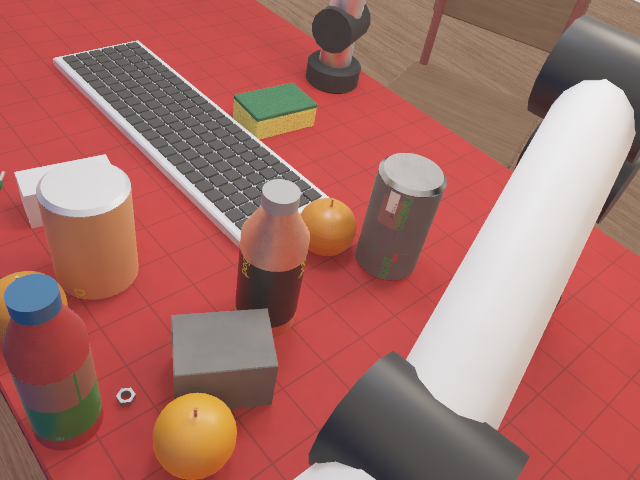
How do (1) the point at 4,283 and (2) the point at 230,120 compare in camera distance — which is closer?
(1) the point at 4,283

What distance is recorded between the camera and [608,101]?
1.193 ft

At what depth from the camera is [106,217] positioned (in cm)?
46.9

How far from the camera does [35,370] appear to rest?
0.358 m

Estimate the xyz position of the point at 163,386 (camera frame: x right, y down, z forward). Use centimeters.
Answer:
(-13.0, 12.2, 48.0)

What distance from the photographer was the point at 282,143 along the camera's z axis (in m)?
0.757

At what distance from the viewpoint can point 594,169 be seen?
343 mm

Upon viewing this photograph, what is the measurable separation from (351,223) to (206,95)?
0.347 metres

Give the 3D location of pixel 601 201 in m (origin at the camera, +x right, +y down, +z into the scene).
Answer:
(0.168, -0.023, 0.346)

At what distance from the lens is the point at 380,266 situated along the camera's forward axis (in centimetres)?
58.9

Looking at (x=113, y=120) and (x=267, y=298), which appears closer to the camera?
(x=267, y=298)

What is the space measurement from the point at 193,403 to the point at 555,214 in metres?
0.274

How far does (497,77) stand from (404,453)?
2.989 m

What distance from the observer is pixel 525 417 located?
1.679 feet

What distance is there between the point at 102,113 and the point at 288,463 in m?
0.515

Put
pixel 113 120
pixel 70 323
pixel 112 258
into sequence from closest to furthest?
pixel 70 323, pixel 112 258, pixel 113 120

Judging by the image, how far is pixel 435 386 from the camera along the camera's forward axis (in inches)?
11.12

